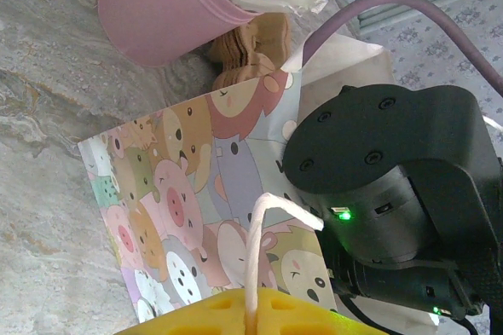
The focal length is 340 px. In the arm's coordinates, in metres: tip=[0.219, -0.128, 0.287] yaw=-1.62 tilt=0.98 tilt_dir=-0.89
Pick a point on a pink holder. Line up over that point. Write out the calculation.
Pink holder: pixel (155, 17)
Where the gripper would land: (9, 253)
Gap right in the image ≈ 0.080 m
Gap up in the image ≈ 0.215 m
Image right, in the arm's axes = (cos(yaw), sin(yaw)) = (cos(-1.62), sin(-1.62)) = (-0.049, -0.999)
Image up, in the arm's axes = (-sin(yaw), cos(yaw)) = (0.999, -0.049)
Move = gap right * image right + gap up * image up = 0.080 * (-0.049, -0.999) + 0.215 * (0.999, -0.049) = (0.211, -0.090) m
Goal = tip + move = (0.219, -0.128) + (0.211, -0.090) = (0.430, -0.218) m
Length of the move = sqrt(0.211^2 + (-0.090)^2) = 0.229 m
Lined up already (within 0.02 m)? 0.229 >= 0.02, so no
